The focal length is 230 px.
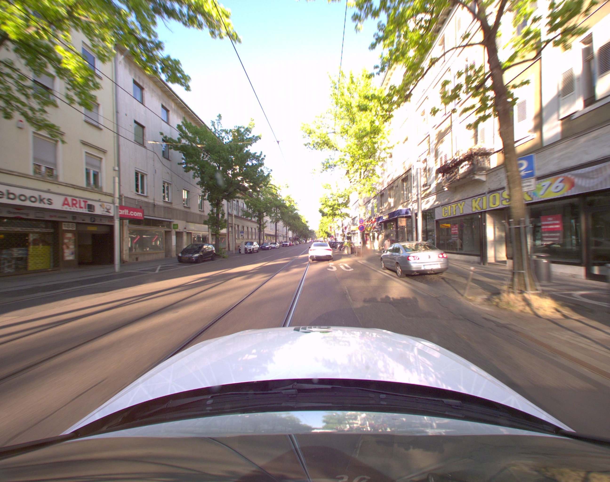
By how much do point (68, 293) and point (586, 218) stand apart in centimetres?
1761

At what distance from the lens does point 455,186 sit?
13565 mm

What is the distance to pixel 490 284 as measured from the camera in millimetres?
7001

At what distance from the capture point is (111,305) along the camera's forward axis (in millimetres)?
6190

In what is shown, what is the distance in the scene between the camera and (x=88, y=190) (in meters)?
14.8

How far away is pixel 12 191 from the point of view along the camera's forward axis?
9509 millimetres

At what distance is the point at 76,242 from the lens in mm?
13706

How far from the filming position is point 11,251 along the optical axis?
1325 cm

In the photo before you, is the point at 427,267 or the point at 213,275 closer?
the point at 427,267

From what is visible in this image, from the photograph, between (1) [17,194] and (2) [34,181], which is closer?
(1) [17,194]

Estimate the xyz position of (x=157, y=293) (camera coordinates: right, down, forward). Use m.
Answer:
(-4.93, 1.73, 7.39)

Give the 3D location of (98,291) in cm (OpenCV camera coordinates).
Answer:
(-787, 190, 854)

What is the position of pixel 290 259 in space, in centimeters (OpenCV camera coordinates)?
(-165, 168, 1970)

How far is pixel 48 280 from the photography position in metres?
10.9

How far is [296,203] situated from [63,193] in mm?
49275

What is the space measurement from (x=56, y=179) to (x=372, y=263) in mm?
19243

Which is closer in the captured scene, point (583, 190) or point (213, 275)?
point (583, 190)

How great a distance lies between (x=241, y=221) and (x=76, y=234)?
30.4 meters

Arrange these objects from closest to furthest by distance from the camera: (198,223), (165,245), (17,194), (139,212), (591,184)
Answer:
1. (591,184)
2. (17,194)
3. (139,212)
4. (165,245)
5. (198,223)

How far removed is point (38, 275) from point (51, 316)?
1031 centimetres

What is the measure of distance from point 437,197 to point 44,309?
19098 mm

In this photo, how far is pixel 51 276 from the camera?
38.8 ft

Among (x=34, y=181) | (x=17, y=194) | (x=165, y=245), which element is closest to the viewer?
(x=17, y=194)
